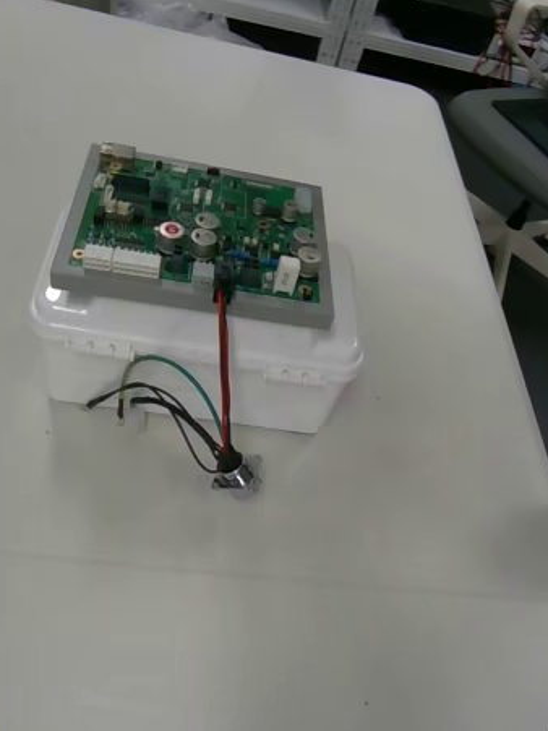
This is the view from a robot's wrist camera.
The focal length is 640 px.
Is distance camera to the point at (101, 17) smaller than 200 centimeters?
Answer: Yes.
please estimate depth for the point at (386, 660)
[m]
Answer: Approx. 0.446 meters.
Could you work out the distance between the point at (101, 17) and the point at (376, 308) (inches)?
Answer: Approx. 27.7 inches.
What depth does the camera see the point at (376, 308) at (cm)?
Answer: Approx. 71.3 centimeters.
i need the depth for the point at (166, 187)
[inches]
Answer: Approx. 20.1 inches.
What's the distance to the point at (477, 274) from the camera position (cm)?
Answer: Approx. 79.9 centimeters.
